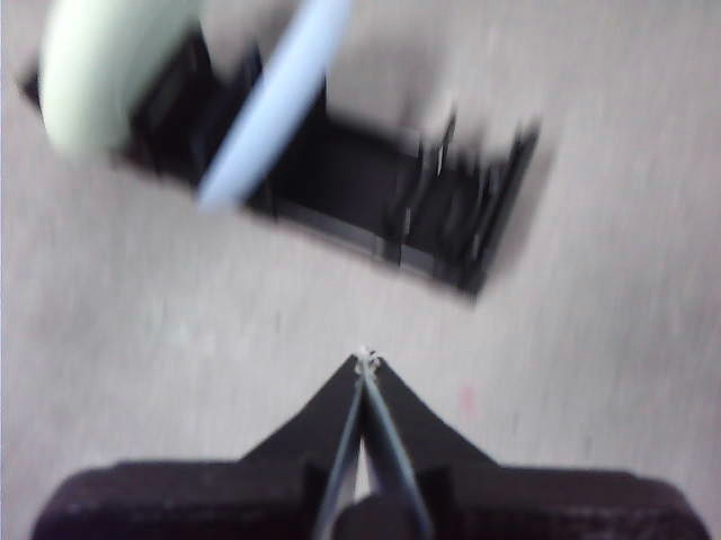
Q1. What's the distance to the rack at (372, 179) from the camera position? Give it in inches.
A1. 17.6

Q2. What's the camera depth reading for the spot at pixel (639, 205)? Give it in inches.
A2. 17.1

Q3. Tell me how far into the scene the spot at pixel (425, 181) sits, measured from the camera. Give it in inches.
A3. 16.5

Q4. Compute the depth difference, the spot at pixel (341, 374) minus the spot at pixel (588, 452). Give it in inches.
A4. -9.8

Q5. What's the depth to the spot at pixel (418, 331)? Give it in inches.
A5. 15.8

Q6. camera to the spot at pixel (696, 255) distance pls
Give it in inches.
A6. 16.4

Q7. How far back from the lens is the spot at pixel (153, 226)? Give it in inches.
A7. 17.5

